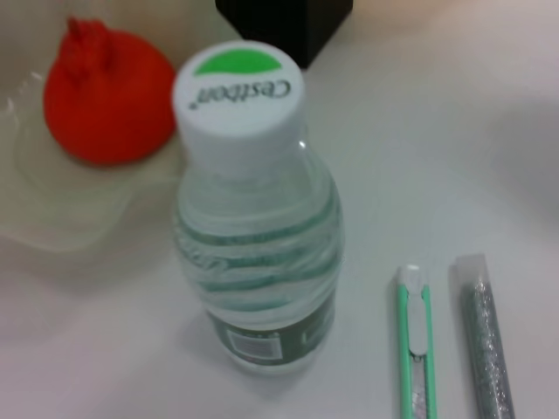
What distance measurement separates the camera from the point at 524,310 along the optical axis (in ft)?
0.897

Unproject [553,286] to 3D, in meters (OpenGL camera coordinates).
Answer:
(0.145, -0.039, -0.279)

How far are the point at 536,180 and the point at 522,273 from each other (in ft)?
0.205

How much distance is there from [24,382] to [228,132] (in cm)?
21.7

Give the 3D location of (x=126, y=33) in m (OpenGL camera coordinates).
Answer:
(-0.091, 0.110, -0.330)

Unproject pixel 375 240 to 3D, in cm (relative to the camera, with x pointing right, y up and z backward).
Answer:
(5.7, -1.6, -29.9)

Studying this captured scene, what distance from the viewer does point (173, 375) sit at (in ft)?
0.881

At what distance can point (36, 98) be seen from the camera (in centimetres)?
36.4

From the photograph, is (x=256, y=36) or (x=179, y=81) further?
(x=256, y=36)

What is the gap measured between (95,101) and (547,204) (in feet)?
0.862

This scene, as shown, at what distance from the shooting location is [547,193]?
12.11 inches

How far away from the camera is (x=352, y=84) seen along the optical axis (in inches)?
14.16

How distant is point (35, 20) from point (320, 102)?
197 millimetres

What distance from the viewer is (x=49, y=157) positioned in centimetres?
34.1

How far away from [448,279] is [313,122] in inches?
5.13

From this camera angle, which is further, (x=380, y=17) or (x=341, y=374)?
(x=380, y=17)

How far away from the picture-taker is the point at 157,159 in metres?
0.334

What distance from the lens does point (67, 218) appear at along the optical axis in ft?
1.038

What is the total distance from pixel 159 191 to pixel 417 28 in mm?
218

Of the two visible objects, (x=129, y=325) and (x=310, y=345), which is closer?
(x=310, y=345)

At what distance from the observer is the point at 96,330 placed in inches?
11.13

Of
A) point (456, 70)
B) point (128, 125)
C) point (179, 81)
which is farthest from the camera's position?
point (456, 70)

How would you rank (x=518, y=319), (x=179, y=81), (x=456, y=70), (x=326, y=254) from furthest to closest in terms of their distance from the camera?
(x=456, y=70), (x=518, y=319), (x=326, y=254), (x=179, y=81)
